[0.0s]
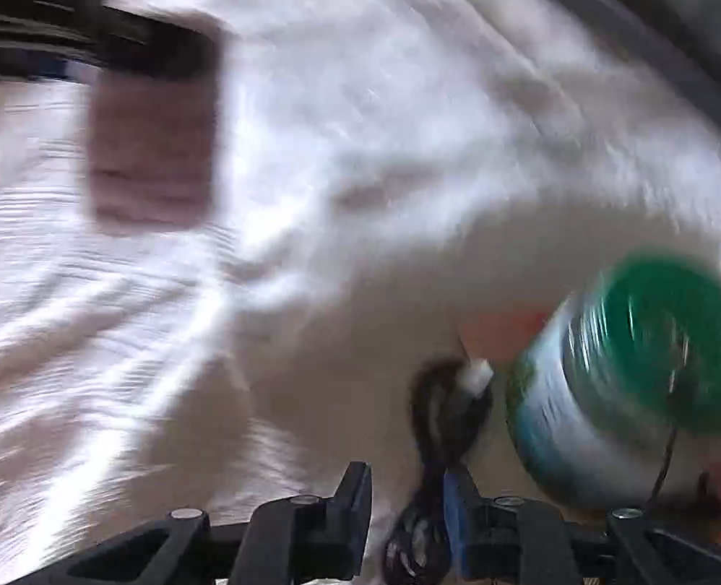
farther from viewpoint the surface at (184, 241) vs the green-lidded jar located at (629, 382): The surface at (184, 241).
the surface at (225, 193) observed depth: 0.264 metres.
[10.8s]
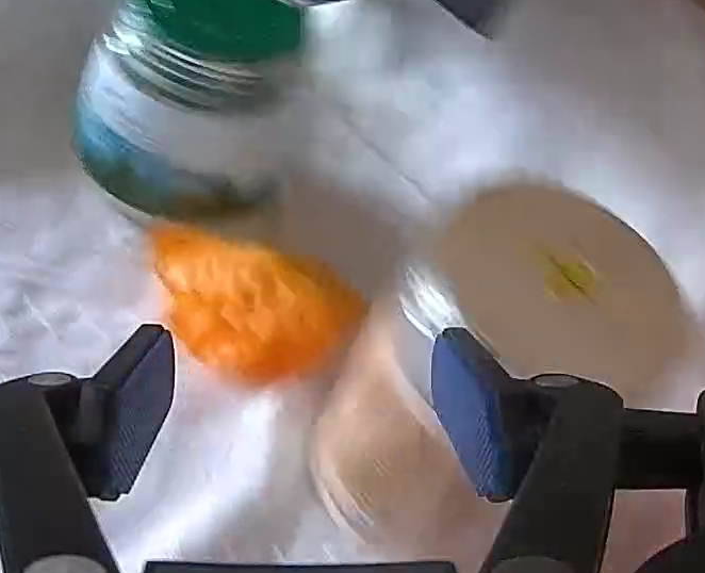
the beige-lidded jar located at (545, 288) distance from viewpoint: 0.188 metres.
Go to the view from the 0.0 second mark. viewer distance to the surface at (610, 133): 0.281 metres.
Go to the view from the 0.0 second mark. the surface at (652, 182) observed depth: 0.273 metres.
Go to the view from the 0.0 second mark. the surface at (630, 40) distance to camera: 0.235 metres.
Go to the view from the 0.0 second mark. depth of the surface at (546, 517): 0.083 metres.
